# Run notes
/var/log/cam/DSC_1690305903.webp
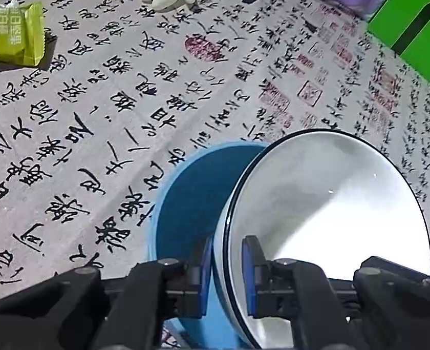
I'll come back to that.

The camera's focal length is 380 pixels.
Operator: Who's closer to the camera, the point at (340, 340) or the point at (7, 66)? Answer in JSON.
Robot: {"estimate": "point at (340, 340)"}
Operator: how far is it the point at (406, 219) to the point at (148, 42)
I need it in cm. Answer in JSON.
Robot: {"estimate_cm": 30.1}
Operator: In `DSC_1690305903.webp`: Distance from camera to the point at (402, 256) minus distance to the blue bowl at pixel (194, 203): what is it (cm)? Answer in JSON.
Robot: {"estimate_cm": -5.4}
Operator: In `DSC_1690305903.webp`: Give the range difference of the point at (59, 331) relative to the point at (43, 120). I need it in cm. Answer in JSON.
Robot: {"estimate_cm": -21.2}
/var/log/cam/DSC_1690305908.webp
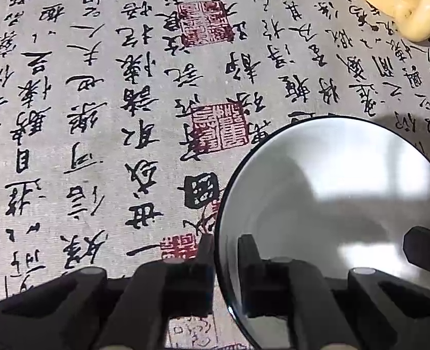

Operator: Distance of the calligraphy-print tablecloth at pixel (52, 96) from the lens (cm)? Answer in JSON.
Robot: {"estimate_cm": 24.9}
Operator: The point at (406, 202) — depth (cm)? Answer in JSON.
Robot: {"estimate_cm": 17.7}
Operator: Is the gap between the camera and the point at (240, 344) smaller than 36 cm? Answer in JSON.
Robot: {"estimate": true}
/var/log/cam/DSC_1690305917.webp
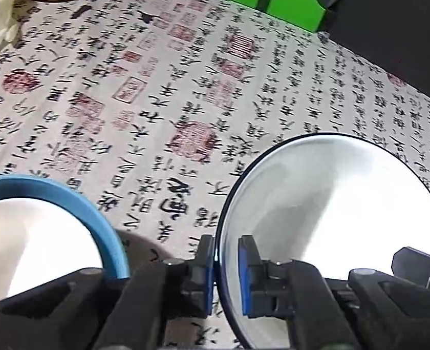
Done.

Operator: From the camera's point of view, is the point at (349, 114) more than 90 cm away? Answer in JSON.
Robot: {"estimate": false}
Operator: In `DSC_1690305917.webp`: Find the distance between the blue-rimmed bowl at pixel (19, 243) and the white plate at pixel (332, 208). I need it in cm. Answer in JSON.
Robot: {"estimate_cm": 22.4}
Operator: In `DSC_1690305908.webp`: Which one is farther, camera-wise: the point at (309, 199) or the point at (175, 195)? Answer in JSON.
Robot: {"estimate": "point at (175, 195)"}
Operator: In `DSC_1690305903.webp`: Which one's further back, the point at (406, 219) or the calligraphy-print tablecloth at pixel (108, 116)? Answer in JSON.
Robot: {"estimate": "calligraphy-print tablecloth at pixel (108, 116)"}
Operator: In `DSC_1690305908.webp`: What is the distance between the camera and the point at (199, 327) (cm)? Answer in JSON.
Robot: {"estimate_cm": 19.9}
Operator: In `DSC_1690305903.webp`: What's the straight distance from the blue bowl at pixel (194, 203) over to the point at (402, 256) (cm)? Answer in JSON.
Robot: {"estimate_cm": 12.7}
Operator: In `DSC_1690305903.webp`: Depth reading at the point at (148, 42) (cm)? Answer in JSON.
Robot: {"estimate_cm": 37.4}
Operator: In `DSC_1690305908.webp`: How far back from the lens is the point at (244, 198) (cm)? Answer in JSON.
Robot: {"estimate_cm": 16.0}
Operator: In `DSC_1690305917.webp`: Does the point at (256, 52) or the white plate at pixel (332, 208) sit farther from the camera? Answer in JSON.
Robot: {"estimate": "point at (256, 52)"}
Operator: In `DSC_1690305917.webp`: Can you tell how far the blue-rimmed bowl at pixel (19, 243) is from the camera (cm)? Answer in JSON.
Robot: {"estimate_cm": 26.3}
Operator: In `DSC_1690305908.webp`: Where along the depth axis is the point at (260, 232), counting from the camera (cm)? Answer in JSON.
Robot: {"estimate_cm": 17.9}
